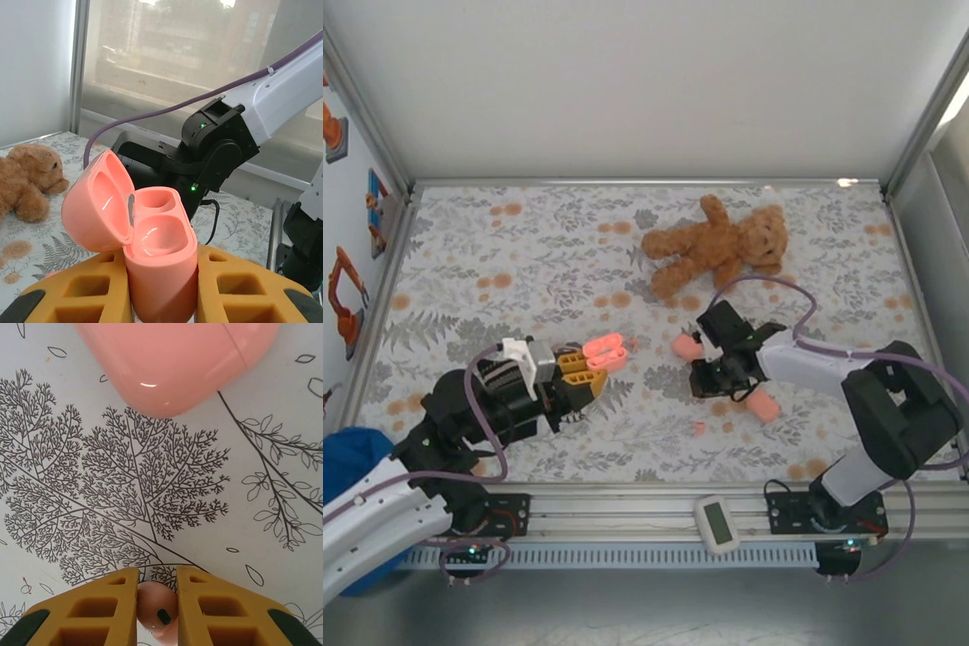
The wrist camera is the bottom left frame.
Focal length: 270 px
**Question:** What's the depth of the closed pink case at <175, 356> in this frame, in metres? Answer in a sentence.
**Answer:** Relative to the camera, the closed pink case at <175, 356> sits at a depth of 0.059 m.

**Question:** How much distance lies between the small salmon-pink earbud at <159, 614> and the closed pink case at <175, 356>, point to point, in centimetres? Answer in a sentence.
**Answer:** The small salmon-pink earbud at <159, 614> and the closed pink case at <175, 356> are 7.6 cm apart.

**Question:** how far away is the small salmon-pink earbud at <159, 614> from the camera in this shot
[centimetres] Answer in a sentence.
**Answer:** From the lens, the small salmon-pink earbud at <159, 614> is about 8.7 cm away.

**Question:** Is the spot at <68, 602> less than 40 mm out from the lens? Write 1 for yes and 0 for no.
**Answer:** 0

